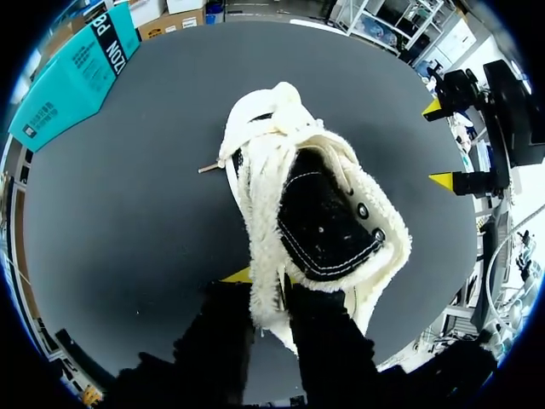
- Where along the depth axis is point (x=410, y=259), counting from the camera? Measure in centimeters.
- 18.2 centimeters
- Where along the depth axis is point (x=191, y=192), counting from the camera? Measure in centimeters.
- 16.1 centimeters
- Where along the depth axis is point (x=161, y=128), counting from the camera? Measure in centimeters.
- 17.0 centimeters
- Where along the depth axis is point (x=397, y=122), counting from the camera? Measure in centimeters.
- 23.6 centimeters
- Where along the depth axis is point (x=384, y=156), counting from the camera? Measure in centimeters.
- 20.9 centimeters
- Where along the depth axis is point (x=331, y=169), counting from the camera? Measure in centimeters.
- 9.5 centimeters
